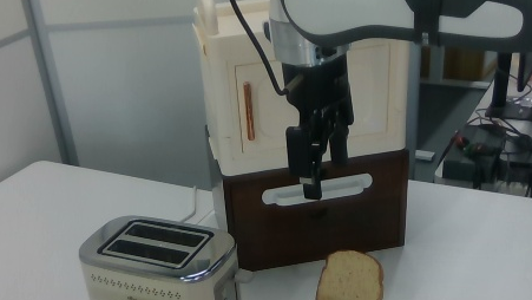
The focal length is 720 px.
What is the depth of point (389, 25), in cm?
63.0
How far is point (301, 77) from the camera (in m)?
0.819
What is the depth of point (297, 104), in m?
0.836
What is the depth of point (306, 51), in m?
0.785
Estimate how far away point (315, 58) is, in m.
0.789
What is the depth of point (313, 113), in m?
0.834
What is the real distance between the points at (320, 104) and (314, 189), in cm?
10.5
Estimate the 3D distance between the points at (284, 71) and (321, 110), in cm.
6.3
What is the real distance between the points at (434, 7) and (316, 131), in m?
0.263
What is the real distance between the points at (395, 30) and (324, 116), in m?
0.233
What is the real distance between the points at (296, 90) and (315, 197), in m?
0.134
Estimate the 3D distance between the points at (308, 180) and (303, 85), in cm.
11.6
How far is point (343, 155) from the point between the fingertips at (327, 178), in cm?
4.6
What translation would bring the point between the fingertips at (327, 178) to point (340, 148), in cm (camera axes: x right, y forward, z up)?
1.9, 1.6, 4.2
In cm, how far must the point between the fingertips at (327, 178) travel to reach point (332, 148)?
4.9
